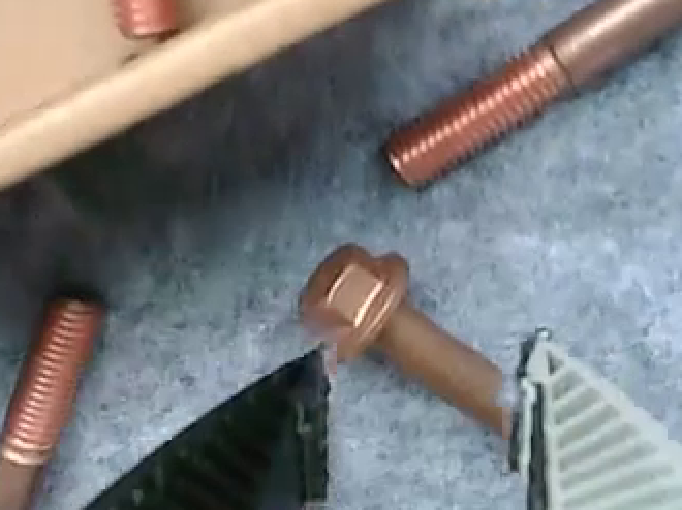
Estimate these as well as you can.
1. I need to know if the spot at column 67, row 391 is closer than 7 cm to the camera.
No
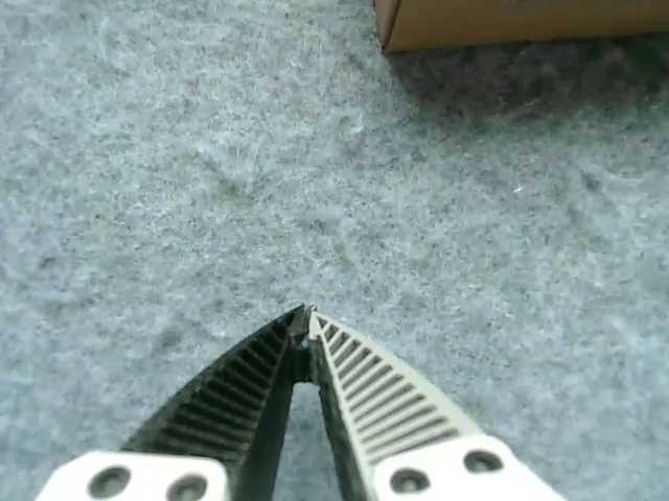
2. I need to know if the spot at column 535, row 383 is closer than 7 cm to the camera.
No
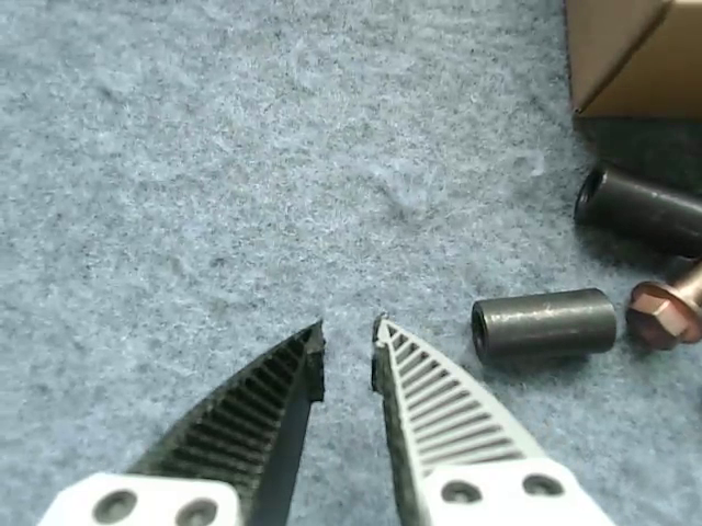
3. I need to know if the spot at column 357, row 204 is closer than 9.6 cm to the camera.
No
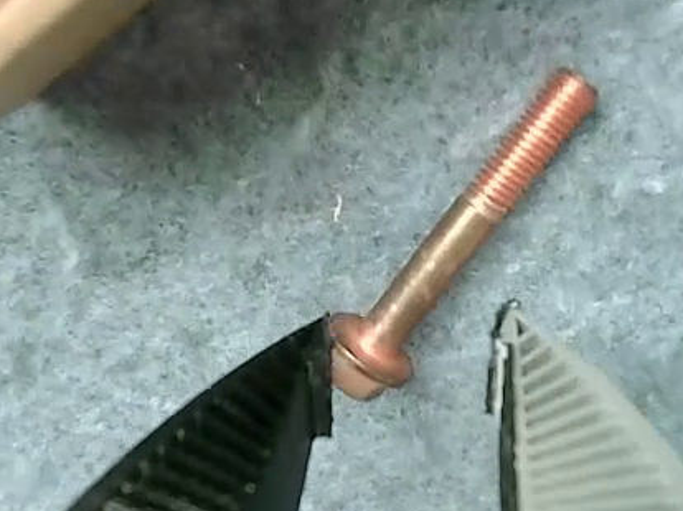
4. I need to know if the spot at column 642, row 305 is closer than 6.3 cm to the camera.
No
